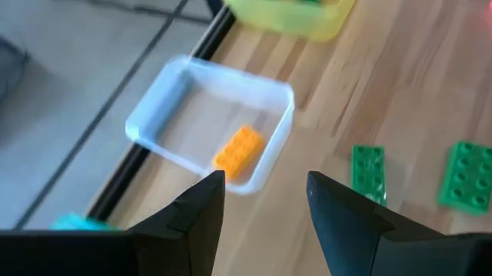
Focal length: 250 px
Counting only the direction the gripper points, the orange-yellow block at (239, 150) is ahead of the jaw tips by 18 cm.
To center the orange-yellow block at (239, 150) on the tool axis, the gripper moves 2 cm left and 6 cm down.
